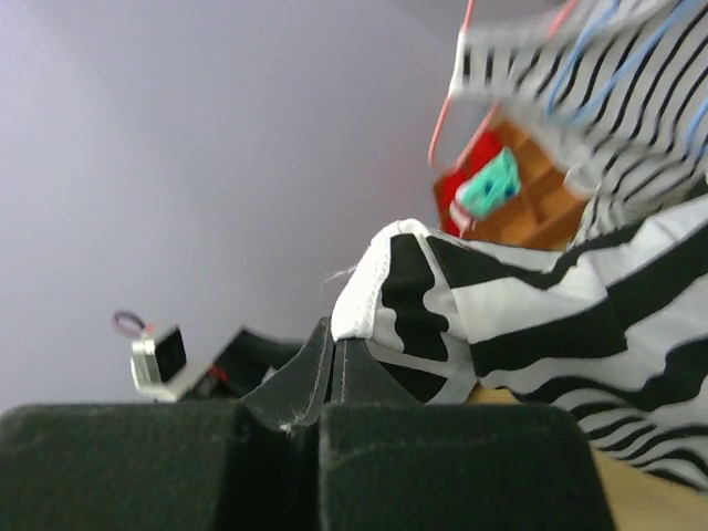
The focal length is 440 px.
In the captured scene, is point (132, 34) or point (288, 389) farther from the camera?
point (132, 34)

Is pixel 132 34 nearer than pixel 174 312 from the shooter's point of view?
Yes

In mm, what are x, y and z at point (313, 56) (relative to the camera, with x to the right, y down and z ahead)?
(-78, -381, 780)

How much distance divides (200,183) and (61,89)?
0.773 feet

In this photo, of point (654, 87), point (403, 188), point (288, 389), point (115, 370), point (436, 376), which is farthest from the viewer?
point (403, 188)

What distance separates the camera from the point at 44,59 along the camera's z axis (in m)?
0.625

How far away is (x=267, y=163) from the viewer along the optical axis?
2.583ft

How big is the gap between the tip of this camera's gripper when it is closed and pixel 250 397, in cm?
6.9

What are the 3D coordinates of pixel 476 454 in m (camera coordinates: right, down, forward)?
(0.009, 0.014, 0.032)

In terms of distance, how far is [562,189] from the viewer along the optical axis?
0.676 metres

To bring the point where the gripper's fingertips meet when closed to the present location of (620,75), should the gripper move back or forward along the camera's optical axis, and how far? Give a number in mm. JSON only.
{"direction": "forward", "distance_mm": 186}

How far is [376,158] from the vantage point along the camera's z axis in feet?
2.865

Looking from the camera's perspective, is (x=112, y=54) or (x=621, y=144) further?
(x=112, y=54)

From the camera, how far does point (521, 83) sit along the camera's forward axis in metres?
0.328

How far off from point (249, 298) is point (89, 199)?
31.2 centimetres

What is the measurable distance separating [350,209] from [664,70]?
0.593 meters

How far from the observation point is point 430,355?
173 millimetres

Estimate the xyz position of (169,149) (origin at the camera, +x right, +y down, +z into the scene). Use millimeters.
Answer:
(-311, -196, 717)

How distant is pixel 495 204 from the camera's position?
0.717 metres

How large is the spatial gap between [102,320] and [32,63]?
0.401 m

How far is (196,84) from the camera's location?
71.2 cm

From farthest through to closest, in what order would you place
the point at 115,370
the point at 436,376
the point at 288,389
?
1. the point at 115,370
2. the point at 436,376
3. the point at 288,389

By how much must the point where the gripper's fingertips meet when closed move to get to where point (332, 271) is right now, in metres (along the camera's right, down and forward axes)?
(-0.044, -0.012, 0.737)

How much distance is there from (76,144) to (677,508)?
0.904 metres

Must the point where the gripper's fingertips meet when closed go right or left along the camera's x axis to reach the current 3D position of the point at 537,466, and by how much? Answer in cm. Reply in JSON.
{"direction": "right", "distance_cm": 1.9}

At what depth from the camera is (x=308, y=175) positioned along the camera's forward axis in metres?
0.823

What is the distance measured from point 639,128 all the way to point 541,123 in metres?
0.079
